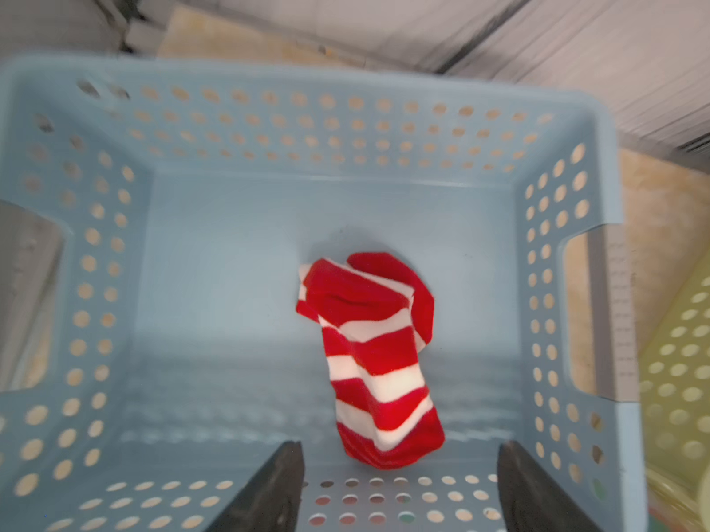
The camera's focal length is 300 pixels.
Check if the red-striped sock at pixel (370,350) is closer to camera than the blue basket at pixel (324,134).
yes
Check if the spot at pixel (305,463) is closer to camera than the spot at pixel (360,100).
no
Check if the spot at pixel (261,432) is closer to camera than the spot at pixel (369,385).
no
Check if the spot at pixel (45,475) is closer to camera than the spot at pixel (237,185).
yes
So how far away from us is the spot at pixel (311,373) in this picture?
20.3 cm
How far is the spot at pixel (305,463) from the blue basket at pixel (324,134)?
19.4 cm
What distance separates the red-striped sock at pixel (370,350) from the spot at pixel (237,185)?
15.1 cm
